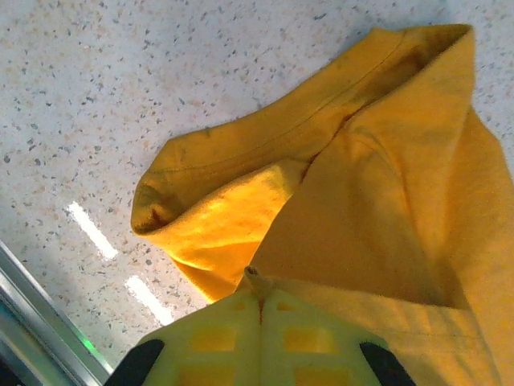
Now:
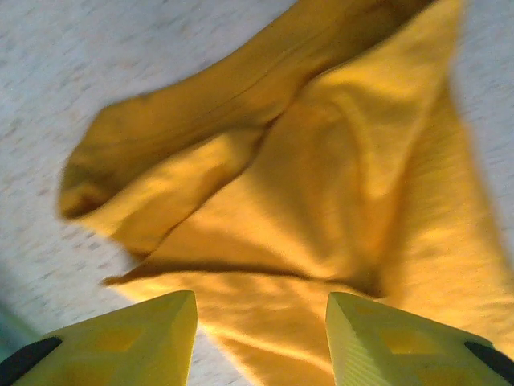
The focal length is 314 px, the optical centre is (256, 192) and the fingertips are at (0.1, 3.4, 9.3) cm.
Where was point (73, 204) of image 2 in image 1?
[144, 221]
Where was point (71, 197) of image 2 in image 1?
[143, 214]
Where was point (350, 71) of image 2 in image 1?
[383, 108]
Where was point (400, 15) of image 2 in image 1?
[423, 63]
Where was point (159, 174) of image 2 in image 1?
[220, 197]
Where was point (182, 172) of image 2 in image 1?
[239, 196]
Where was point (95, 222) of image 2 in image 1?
[161, 238]
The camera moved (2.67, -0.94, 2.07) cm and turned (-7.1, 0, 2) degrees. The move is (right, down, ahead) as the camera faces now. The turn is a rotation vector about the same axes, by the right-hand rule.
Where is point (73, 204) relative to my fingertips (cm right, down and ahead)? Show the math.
In image 1: (144, 221)
Lens distortion: small
With the camera's turn undone = (144, 221) rotated by (7.1, 0, -2) degrees = (145, 186)
Parallax in x = 145 − 73 = 72 px
Pixels from centre = 145 − 256 = -111 px
Depth = (focal length × move right − pixels from centre × move ahead) / parallax = (314 × 2.67 − (-111) × 2.07) / 72 = (838.38 − (-229.77)) / 72 = 1068.15 / 72 = 14.8 cm
Right of the camera = (x − centre x) × depth / focal length = (73 − 256) × 14.8 / 314 = -8.6 cm
Down from the camera = (y − centre y) × depth / focal length = (204 − 192) × 14.8 / 314 = 0.6 cm
Offset = (right, down, depth) − fingertips = (-8.6, 0.6, 14.8) − (0.1, 3.4, 9.3) = (-8.7, -2.8, 5.5) cm
Would the fingertips close on that exact spot? no
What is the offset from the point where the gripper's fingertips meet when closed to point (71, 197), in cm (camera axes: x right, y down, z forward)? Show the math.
In image 1: (143, 214)
Lens distortion: small
With the camera's turn undone = (143, 214) rotated by (7.1, 0, -2) degrees = (143, 179)
Parallax in x = 143 − 71 = 72 px
Pixels from centre = 143 − 256 = -113 px
Depth = (focal length × move right − pixels from centre × move ahead) / parallax = (314 × 2.67 − (-113) × 2.07) / 72 = (838.38 − (-233.91)) / 72 = 1072.29 / 72 = 14.9 cm
Right of the camera = (x − centre x) × depth / focal length = (71 − 256) × 14.9 / 314 = -8.8 cm
Down from the camera = (y − centre y) × depth / focal length = (197 − 192) × 14.9 / 314 = 0.2 cm
Offset = (right, down, depth) − fingertips = (-8.8, 0.2, 14.9) − (0.1, 3.4, 9.3) = (-8.9, -3.2, 5.6) cm
Would the fingertips close on that exact spot? no
